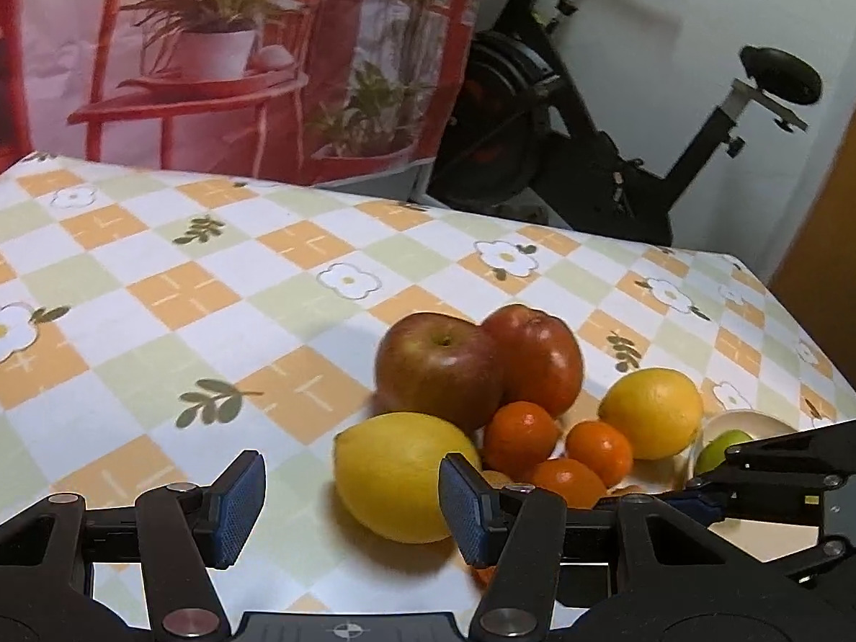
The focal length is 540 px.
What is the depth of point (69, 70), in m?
0.596
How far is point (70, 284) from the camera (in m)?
0.323
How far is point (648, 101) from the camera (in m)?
1.243
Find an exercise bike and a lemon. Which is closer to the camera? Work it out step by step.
Exercise bike: pixel (502, 147), depth ≈ 134.6 cm
Lemon: pixel (386, 462), depth ≈ 20.8 cm
Depths: 20.8 < 134.6
Closer to the camera: lemon
